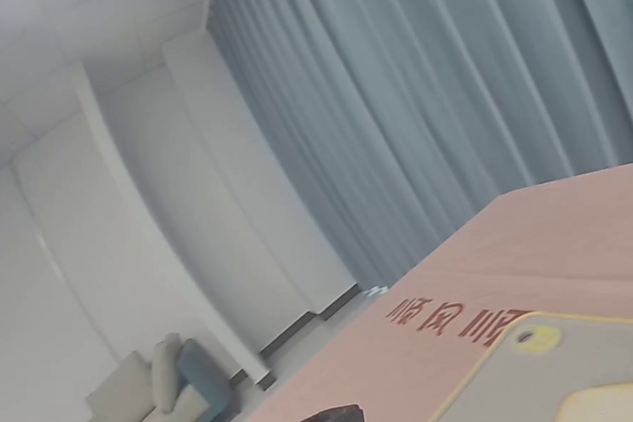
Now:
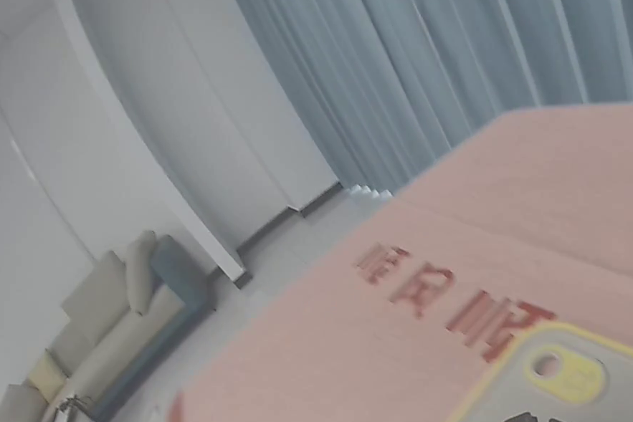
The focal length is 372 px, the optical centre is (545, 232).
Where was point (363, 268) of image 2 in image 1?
[394, 316]
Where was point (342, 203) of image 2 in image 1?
[360, 304]
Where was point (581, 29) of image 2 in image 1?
[560, 118]
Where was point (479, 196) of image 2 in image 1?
[481, 254]
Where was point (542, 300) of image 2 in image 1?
[524, 305]
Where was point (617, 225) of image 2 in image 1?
[576, 252]
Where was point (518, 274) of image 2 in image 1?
[508, 295]
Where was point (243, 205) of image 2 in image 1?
[265, 311]
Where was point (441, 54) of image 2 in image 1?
[443, 154]
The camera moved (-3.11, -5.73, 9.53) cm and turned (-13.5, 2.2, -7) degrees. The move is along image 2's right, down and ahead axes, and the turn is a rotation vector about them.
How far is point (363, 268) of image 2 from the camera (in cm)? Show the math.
Same point in image 1: (394, 316)
Lens distortion: too large to triangulate
Depth by eye ≈ 33.0 cm
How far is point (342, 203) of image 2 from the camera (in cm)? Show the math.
Same point in image 1: (360, 304)
Lens distortion: too large to triangulate
Depth by eye ≈ 286.4 cm
